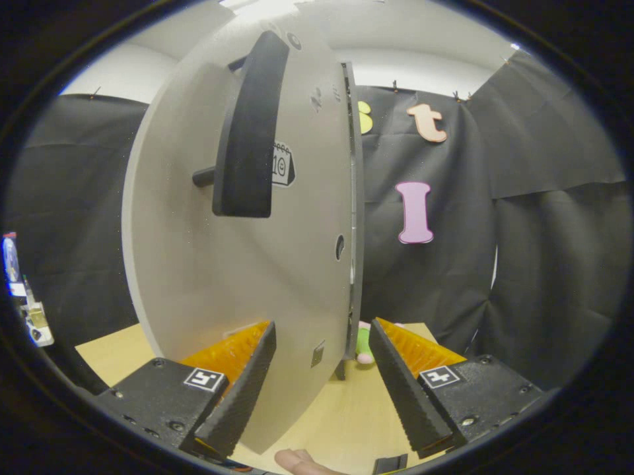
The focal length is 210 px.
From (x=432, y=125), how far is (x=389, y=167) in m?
0.38

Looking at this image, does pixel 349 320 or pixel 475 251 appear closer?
pixel 349 320

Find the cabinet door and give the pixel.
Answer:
(216, 264)

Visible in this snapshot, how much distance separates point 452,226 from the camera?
0.78 m

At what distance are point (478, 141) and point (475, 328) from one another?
105.8 centimetres

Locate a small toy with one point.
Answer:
[363,346]

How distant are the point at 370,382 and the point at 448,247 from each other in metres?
0.69

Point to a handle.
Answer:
[248,132]

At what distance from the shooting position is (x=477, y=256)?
73.9 centimetres

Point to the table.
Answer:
(342, 409)

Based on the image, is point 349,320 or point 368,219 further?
point 368,219

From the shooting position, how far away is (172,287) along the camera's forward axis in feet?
0.31

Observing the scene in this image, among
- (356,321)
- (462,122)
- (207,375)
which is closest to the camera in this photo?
(207,375)

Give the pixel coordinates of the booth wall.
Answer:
(547, 264)

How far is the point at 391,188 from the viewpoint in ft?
2.79

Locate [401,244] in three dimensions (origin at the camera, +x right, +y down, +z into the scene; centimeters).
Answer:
(35.6, 3.3, 84.5)

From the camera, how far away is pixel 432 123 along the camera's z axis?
77.6 cm

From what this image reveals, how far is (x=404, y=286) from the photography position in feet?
2.79

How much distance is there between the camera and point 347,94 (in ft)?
1.27

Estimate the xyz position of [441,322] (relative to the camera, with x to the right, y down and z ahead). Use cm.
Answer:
(59.2, 46.3, 80.2)

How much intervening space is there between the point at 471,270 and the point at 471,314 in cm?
25.6

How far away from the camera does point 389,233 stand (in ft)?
2.81
